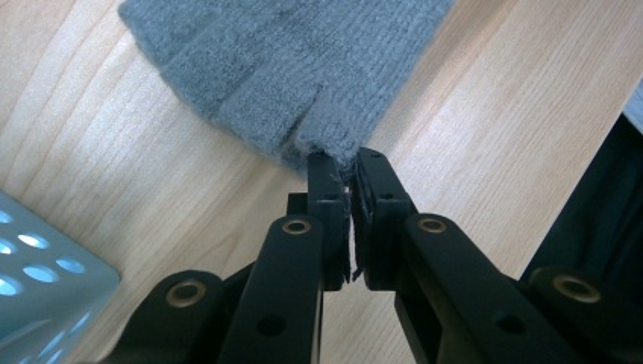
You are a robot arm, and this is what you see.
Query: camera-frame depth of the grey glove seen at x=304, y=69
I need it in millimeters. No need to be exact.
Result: 146
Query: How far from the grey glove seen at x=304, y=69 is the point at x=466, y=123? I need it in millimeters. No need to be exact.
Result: 84
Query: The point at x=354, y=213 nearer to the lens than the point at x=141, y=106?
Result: yes
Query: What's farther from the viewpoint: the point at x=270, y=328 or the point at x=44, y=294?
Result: point at x=44, y=294
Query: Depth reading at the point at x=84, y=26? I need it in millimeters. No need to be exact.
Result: 141
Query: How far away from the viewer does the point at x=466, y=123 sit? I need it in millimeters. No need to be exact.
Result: 163
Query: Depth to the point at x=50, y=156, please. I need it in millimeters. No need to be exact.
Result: 136
